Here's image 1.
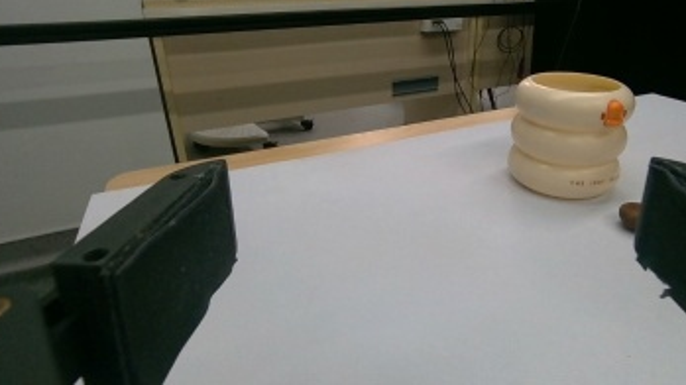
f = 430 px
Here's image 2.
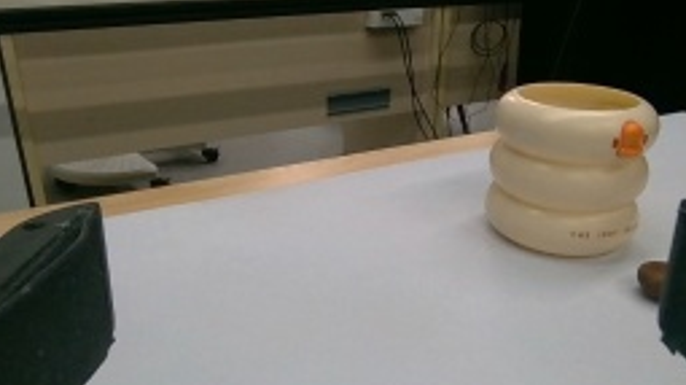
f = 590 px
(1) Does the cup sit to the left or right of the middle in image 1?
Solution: right
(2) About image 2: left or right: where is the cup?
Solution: right
